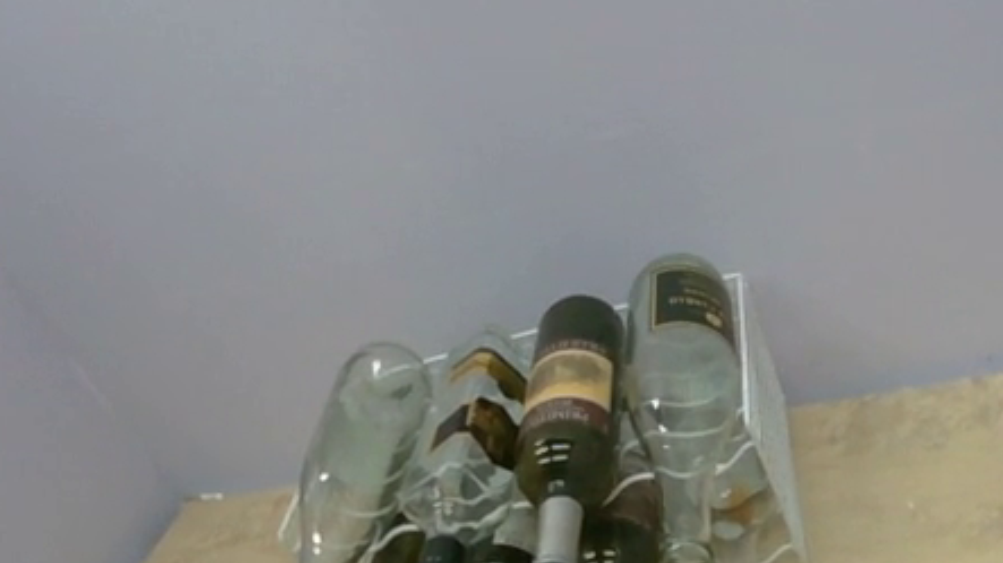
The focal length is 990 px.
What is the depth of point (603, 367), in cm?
74.0
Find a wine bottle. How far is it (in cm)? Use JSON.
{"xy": [453, 496], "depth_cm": 67.7}
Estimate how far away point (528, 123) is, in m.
0.78
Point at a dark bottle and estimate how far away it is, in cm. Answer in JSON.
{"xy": [628, 523], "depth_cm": 72.3}
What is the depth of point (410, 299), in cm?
91.1
